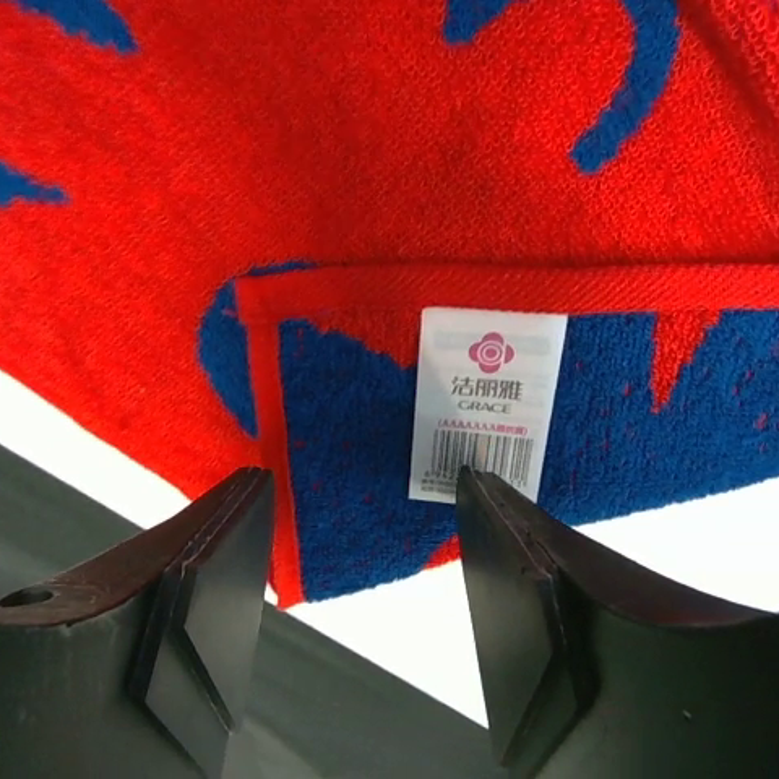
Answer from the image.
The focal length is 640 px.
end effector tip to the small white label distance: 4.0 centimeters
